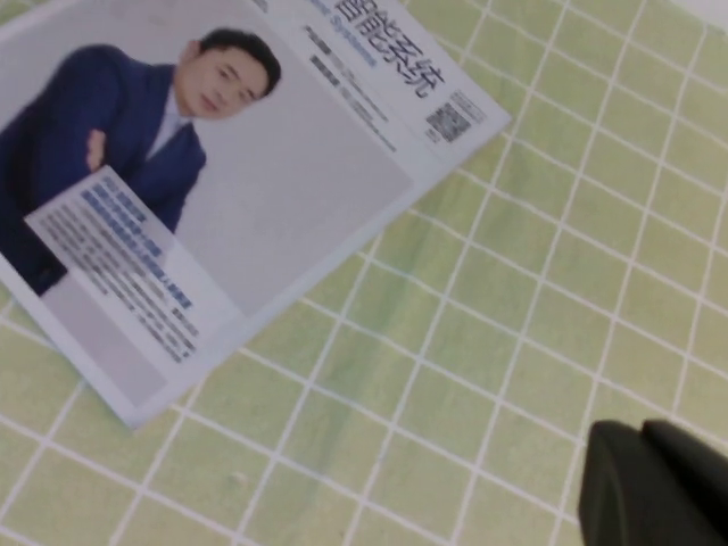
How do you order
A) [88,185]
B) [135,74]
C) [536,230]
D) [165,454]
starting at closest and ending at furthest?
[165,454]
[88,185]
[135,74]
[536,230]

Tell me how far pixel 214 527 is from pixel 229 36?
0.916 ft

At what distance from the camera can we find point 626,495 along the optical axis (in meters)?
0.09

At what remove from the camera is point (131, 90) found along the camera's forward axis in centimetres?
39.1

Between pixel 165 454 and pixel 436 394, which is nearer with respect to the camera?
pixel 165 454

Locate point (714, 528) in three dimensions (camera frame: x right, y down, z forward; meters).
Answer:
(0.043, 0.029, 0.084)

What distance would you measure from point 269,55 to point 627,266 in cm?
25.7

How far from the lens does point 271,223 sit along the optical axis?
386 millimetres

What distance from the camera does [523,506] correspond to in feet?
1.20

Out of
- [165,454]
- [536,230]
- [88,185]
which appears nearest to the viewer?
[165,454]

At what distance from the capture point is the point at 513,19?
0.48m

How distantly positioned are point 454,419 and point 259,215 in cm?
15.5

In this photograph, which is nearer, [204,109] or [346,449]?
[346,449]

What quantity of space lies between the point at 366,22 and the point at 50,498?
0.33m

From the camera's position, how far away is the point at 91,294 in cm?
35.0

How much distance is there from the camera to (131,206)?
1.212ft

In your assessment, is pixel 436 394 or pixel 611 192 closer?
pixel 436 394

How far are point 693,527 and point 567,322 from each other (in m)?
0.34

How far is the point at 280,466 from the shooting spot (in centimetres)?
34.5

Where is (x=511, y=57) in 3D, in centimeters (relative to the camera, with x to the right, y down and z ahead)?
(10.1, -15.6, 46.8)

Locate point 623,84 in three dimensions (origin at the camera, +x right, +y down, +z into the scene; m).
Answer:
(0.182, -0.142, 0.484)

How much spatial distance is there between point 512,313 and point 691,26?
0.936 feet

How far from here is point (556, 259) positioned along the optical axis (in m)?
0.42
